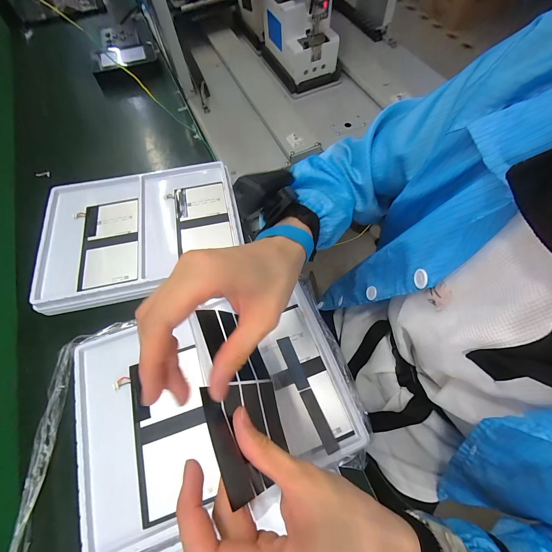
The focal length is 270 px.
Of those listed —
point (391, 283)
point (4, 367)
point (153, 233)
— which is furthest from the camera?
point (4, 367)

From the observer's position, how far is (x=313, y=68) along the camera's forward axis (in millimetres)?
688

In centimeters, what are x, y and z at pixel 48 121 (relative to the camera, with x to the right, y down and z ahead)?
(-57.1, -38.8, 67.6)

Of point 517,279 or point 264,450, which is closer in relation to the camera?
point 264,450

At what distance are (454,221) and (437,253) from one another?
0.113ft

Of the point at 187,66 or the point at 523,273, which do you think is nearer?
the point at 523,273

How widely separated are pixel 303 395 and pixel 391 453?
254 mm

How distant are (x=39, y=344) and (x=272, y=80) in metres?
0.816

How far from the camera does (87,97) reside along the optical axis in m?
0.744

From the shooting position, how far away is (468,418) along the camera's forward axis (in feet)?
0.878

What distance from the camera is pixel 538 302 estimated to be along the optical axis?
0.602ft

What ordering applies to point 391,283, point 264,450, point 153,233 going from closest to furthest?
point 264,450, point 391,283, point 153,233

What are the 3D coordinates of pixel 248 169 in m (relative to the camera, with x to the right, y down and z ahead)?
(-0.074, -0.283, 0.715)

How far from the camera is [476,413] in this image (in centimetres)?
26.0

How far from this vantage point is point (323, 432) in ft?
1.014

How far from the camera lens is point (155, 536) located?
28.4 cm

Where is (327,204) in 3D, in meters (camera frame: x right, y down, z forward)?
(0.054, -0.074, 0.281)

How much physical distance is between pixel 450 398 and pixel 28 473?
19.80 inches

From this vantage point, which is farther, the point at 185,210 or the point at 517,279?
the point at 185,210

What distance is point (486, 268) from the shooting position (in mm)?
216

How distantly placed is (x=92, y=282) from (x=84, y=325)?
71mm

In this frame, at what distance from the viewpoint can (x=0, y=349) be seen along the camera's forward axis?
630 millimetres

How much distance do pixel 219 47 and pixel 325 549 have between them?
1.109 meters
